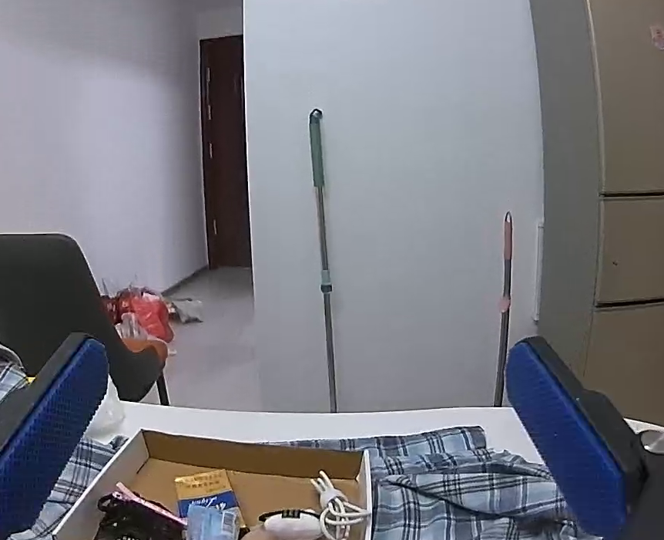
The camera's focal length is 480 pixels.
Depth estimate for the surface at <32, 85>, please. -> 6.3 ft
Compute the depth of the surface at <141, 125> in camera coordinates. -> 10.2 ft
Could you figure out which of the surface at <615, 253> and the surface at <413, 325> is farther away? -> the surface at <413, 325>
Please determine whether the surface at <266, 372> is closer to the camera than the surface at <554, 144>. True or false? -> false
Give the depth of the surface at <58, 440> relative to the camera. -> 0.3 ft
